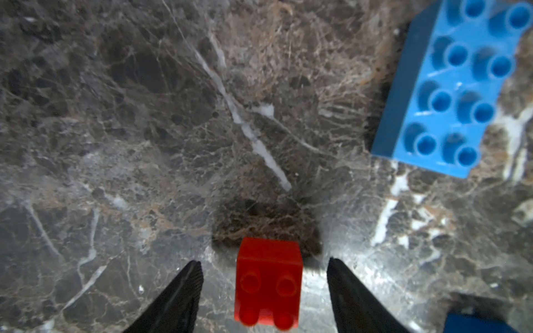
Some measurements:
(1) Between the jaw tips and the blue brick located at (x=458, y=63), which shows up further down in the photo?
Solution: the jaw tips
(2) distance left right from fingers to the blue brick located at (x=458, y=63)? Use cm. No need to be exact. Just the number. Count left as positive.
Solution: -7
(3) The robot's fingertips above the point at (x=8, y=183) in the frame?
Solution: no
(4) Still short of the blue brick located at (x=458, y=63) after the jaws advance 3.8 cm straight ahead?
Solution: no
